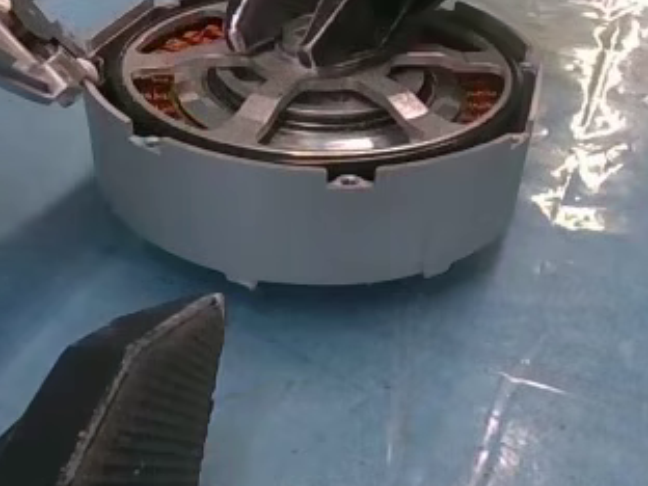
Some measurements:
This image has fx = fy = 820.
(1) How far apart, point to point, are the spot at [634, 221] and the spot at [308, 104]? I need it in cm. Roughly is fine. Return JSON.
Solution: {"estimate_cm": 8}
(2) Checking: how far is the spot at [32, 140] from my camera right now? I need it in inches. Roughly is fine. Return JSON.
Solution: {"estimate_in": 7}
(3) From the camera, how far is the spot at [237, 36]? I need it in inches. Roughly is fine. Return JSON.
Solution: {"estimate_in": 6}
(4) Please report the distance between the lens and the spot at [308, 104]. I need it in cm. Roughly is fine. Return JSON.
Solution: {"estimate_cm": 15}
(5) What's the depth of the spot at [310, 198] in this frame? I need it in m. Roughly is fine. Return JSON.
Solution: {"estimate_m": 0.13}
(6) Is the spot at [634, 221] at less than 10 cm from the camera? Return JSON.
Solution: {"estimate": false}
